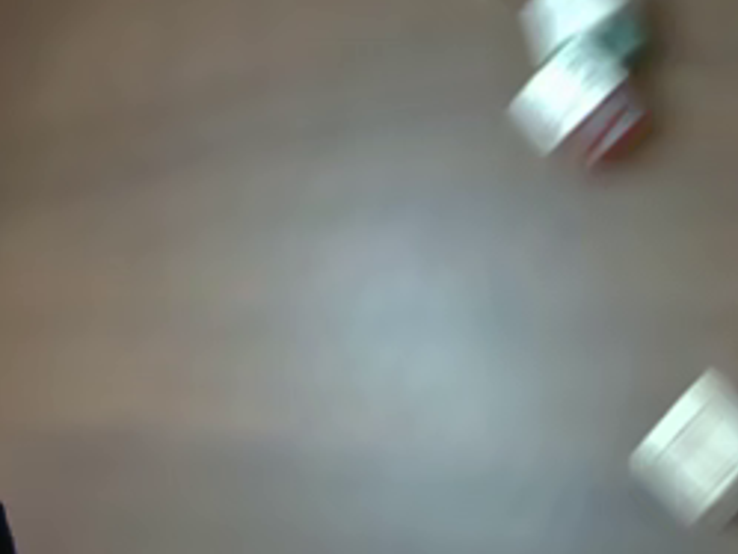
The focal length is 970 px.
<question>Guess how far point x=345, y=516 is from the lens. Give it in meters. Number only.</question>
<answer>0.388</answer>
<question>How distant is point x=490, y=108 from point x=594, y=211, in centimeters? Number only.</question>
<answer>7.2</answer>
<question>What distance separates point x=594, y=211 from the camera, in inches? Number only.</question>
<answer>14.2</answer>
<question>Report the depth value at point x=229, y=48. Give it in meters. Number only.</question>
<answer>0.513</answer>
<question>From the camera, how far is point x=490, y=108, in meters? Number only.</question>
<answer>0.403</answer>
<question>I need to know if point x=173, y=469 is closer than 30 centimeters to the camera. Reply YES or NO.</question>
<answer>NO</answer>
